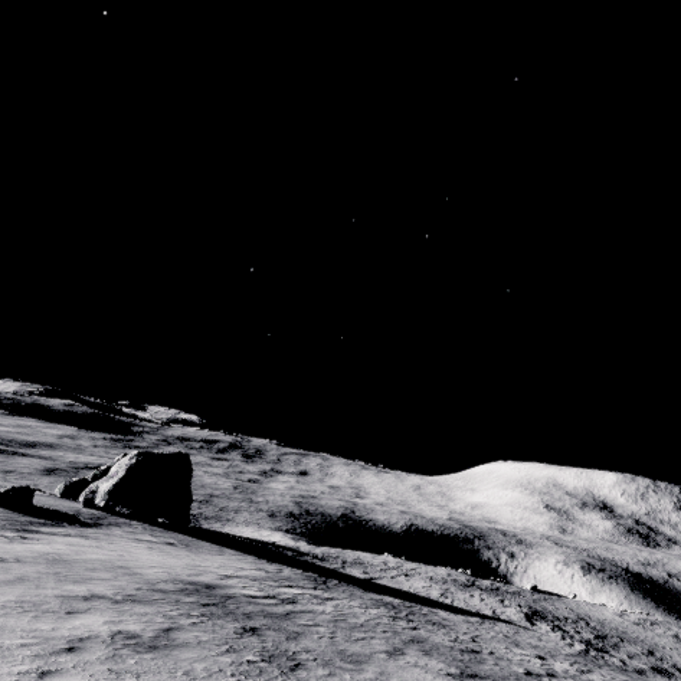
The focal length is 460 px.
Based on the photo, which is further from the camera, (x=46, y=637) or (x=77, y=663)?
(x=46, y=637)

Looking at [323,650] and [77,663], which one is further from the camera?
[323,650]

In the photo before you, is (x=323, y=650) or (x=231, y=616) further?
(x=231, y=616)

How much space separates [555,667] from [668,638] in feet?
113

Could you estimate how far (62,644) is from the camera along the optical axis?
7766mm

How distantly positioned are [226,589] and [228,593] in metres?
0.86

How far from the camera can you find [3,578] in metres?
12.0

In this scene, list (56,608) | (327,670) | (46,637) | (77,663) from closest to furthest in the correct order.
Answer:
(77,663)
(46,637)
(327,670)
(56,608)

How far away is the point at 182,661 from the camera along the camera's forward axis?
7.92 meters

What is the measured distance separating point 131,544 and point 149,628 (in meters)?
15.9

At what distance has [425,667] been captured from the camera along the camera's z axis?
420 inches

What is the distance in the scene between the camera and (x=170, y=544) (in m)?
27.1

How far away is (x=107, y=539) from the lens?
23882 millimetres

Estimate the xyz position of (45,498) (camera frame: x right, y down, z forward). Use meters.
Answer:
(-24.00, 13.44, 38.35)

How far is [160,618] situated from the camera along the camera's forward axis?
10658 millimetres

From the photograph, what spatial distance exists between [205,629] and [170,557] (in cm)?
1304

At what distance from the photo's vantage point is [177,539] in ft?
100

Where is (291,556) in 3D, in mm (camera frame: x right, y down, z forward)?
(-3970, 18458, 37305)

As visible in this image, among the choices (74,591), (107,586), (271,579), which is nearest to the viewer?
(74,591)

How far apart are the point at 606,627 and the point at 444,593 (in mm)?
15960

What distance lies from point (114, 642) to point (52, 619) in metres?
1.84

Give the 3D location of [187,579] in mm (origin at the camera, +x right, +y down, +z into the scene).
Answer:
(-5564, 8987, 16609)

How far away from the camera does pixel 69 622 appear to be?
915 centimetres
